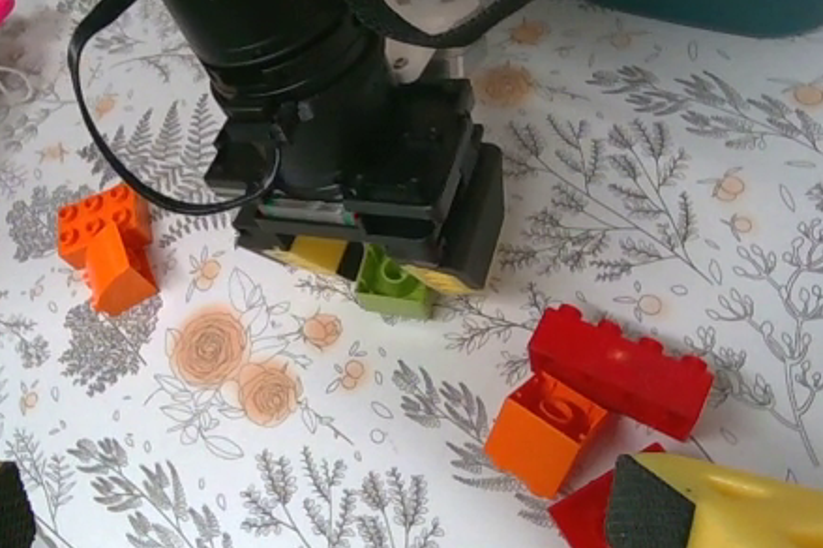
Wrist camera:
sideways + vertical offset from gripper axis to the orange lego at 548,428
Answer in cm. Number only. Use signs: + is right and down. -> 8.7, 11.3
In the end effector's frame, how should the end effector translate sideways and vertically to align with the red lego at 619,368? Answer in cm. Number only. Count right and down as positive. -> 11.5, 9.5
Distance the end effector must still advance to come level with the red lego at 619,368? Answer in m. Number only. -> 0.151
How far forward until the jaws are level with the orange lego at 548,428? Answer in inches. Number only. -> 5.5
